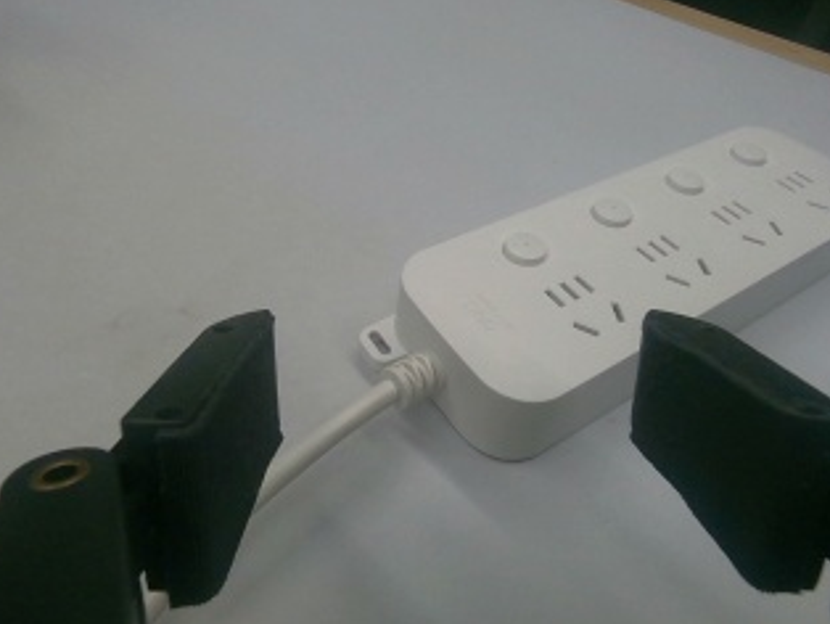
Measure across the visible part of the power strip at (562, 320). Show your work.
Physical size ≈ 7.4 cm
Opposite edges: (521, 212), (600, 416)
Size in pixels = √((600 - 521)² + (416 - 212)²) = 219 px
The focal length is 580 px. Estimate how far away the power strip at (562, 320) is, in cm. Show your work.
Distance from the camera = focal length · physical size / size in pixels = 580 · 7.4 / 219 = 19.6 cm
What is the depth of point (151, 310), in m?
0.206
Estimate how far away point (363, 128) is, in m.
0.295
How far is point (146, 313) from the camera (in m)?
0.205
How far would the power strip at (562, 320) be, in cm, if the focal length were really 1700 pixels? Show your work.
Distance from the camera = focal length · physical size / size in pixels = 1700 · 7.4 / 219 = 57.4 cm
